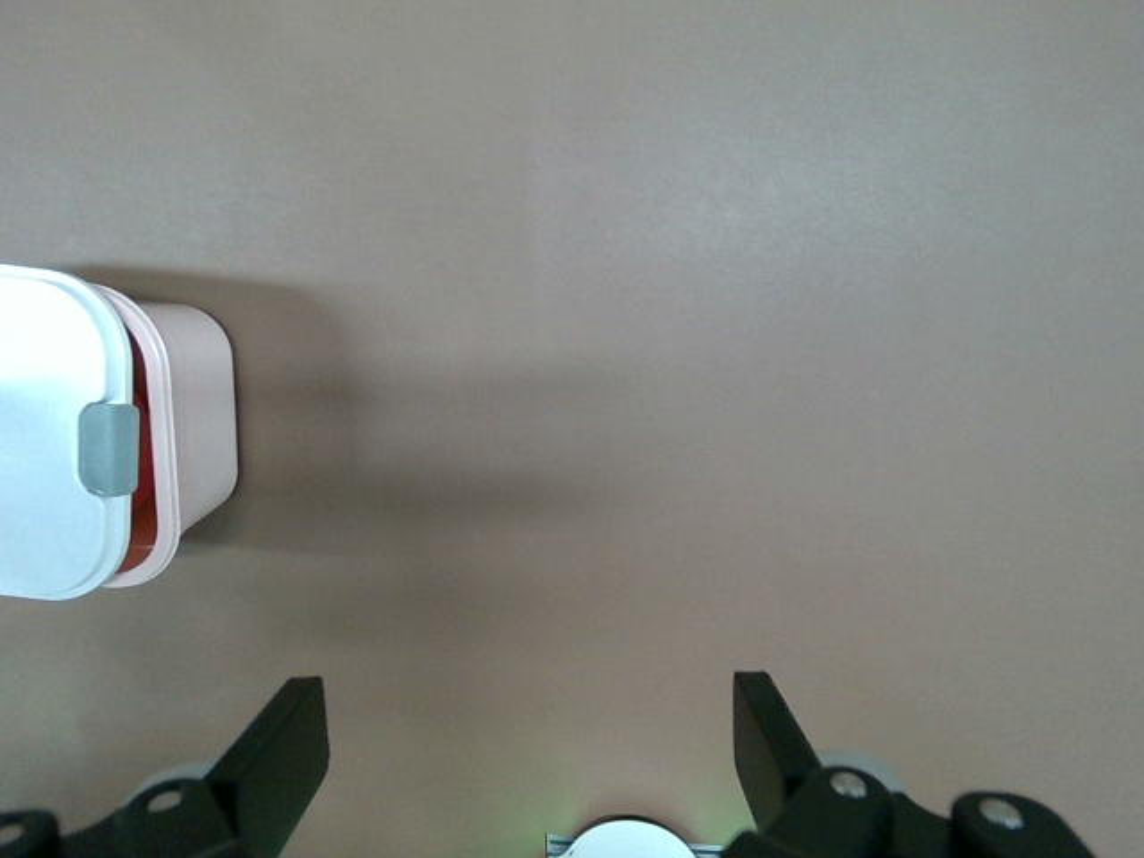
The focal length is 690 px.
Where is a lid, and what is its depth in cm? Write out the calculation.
Position in the image: (68, 419)
Endpoints: (69, 277), (69, 597)
Span in pixels = 597 - 277 = 320 px
True span ≈ 23.9 cm
Distance = focal length · true span / span in pixels = 690 · 23.9 / 320 = 51.5 cm
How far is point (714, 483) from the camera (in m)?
0.631
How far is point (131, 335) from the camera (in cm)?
49.7
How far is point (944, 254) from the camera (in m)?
0.569
